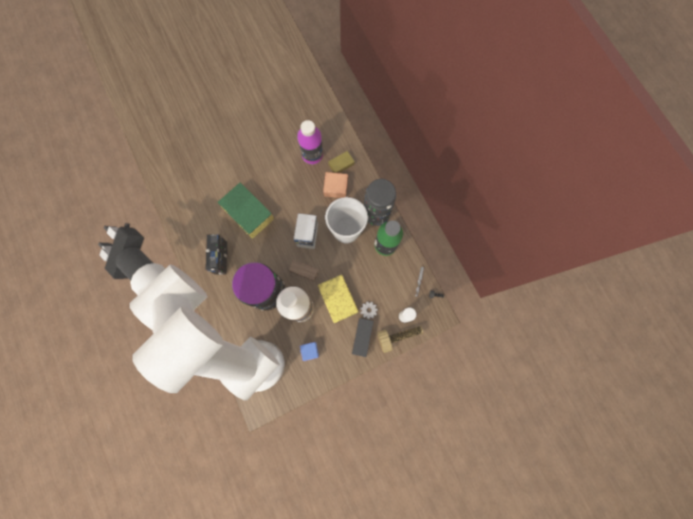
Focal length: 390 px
Seen from the camera, the bottle seen at (310, 143) lies at a depth of 89 centimetres.
Seen from the camera, the sponge seen at (337, 298) lies at a depth of 89 centimetres.
Seen from the camera, the box seen at (306, 231) lies at a depth of 88 centimetres.
Seen from the camera, the spot at pixel (364, 321) lies at a depth of 88 centimetres.
Seen from the camera, the spot at pixel (417, 352) lies at a depth of 157 centimetres.
